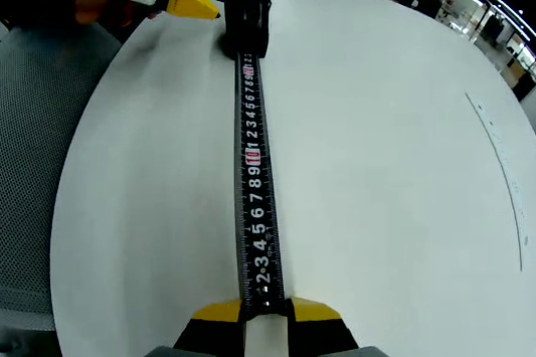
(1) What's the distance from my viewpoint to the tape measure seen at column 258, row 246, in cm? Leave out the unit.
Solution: 12.1
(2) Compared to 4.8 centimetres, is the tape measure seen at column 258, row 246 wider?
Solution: no
